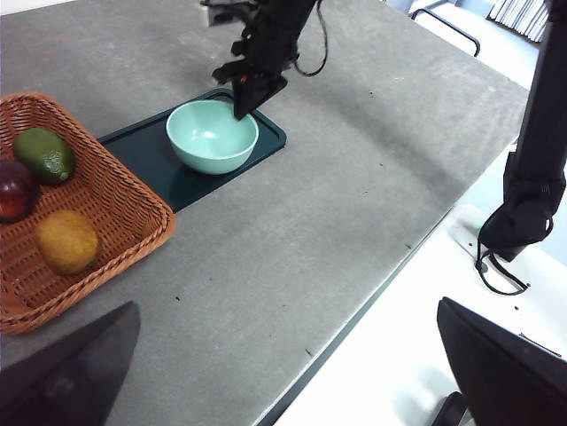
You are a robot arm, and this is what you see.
Prompt: Sorting detections by x descending, would the red apple near <19, 184> come after or before an object sitting exactly at the image centre?
Response: after

Prompt: Scanning this image left to right, as in English, would you reach the red apple near <19, 184> before or after the centre?
Response: before

